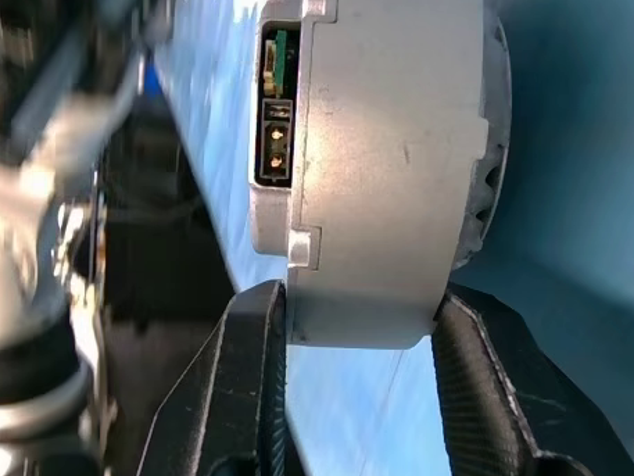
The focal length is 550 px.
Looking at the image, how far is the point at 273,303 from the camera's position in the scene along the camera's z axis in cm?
8.5

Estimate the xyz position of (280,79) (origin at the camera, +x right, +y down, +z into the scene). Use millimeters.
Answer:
(-6, -27, 92)

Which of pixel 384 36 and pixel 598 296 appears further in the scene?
pixel 598 296

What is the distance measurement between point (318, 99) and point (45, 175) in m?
0.17

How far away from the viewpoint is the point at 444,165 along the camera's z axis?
0.252 feet

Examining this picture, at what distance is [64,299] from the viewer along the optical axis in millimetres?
251

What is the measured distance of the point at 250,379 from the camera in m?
0.07

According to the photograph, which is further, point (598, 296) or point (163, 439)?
point (598, 296)

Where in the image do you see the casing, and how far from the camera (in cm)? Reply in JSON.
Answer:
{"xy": [376, 114], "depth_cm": 7.7}

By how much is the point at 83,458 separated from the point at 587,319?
27.2 centimetres

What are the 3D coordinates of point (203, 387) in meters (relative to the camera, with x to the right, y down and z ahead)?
(-0.014, 0.019, 0.068)

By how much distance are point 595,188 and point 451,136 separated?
0.04 metres

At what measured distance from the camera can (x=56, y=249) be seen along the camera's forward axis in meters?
0.23

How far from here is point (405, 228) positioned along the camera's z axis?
80mm

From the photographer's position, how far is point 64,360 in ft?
0.85

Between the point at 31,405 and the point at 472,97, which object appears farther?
the point at 31,405

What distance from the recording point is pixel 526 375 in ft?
0.22

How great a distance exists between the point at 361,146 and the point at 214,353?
1.38 inches
